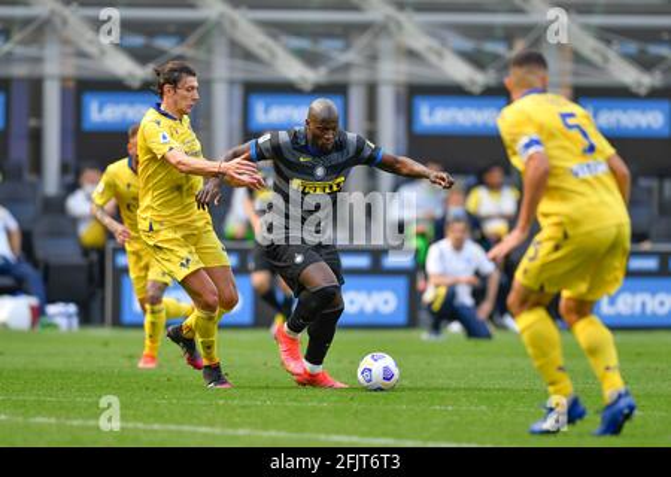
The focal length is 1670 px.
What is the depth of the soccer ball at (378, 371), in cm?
1305.5
